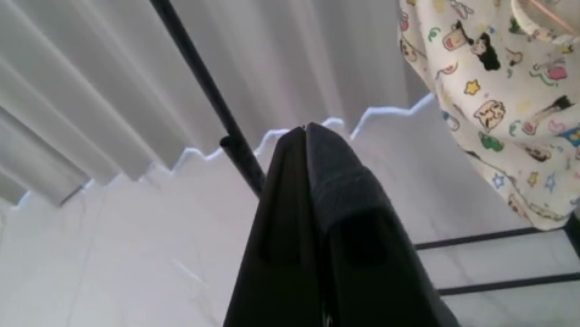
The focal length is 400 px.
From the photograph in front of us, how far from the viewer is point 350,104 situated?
4.832 feet

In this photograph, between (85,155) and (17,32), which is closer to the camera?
(17,32)

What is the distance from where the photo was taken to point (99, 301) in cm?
141.4

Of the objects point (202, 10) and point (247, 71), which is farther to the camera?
point (247, 71)

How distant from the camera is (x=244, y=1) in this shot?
1139 millimetres

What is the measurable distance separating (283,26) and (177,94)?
1.529 ft

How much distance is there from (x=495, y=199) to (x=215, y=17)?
1.022m

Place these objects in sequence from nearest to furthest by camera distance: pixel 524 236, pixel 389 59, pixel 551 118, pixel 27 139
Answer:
pixel 551 118 < pixel 524 236 < pixel 389 59 < pixel 27 139

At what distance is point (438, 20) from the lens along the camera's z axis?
2.011ft

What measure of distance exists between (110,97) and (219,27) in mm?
499

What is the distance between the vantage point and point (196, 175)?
64.15 inches

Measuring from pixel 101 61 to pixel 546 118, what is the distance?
1.265 m

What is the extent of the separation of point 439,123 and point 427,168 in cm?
19.6

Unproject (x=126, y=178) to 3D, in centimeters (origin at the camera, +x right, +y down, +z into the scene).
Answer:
(-72.3, 6.7, 172.1)

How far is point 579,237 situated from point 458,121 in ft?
2.312

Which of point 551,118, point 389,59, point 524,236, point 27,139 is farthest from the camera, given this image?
point 27,139

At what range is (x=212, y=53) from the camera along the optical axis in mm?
1279

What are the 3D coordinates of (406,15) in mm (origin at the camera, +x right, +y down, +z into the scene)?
(204, -261, 695)

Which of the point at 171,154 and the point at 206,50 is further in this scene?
the point at 171,154

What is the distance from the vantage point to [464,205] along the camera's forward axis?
1256 millimetres

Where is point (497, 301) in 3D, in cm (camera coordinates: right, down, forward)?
(55.2, 36.8, 108.3)

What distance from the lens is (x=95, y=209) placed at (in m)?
1.669

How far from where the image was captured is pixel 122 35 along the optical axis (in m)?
1.201
